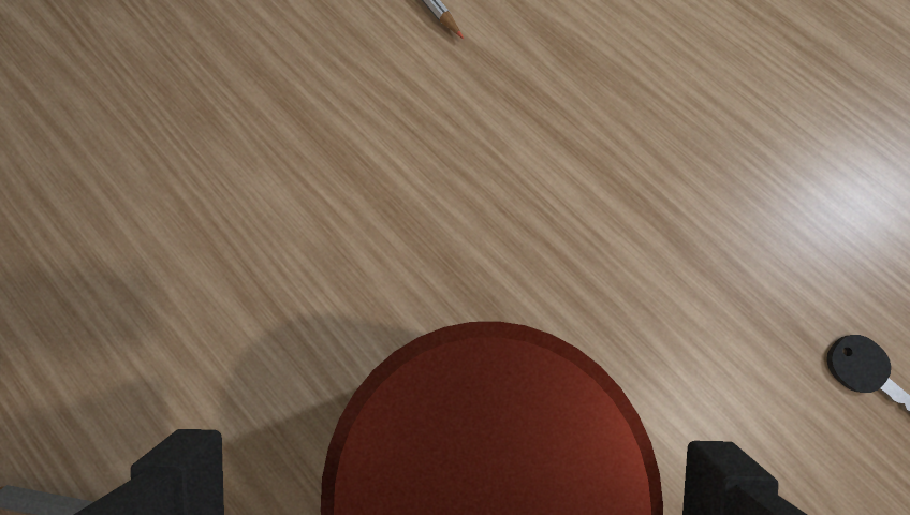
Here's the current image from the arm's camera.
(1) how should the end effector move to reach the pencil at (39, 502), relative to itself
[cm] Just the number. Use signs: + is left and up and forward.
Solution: [17, -6, 8]
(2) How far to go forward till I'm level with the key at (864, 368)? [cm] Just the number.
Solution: 9
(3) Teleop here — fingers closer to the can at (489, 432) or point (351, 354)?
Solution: can at (489, 432)
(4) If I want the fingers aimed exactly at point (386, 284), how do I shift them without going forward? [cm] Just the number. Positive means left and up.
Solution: [3, 3]
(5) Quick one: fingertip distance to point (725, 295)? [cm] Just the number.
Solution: 17
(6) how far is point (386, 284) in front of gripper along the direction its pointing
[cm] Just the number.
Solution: 11
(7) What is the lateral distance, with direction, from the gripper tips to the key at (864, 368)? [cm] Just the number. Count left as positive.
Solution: -18
